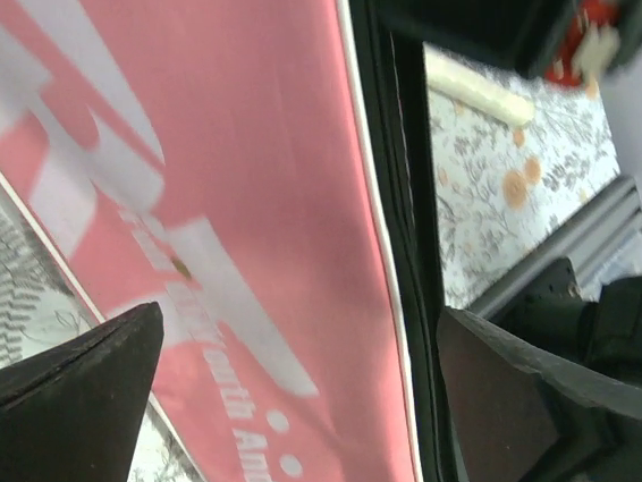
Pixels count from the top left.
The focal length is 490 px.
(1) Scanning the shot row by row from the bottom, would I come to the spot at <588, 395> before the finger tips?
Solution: yes
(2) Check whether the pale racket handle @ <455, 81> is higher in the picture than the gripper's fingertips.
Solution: yes
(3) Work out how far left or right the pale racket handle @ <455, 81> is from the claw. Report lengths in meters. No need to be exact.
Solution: 0.13 meters to the right
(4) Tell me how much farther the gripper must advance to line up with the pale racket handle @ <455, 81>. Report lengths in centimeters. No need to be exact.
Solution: 32 centimeters
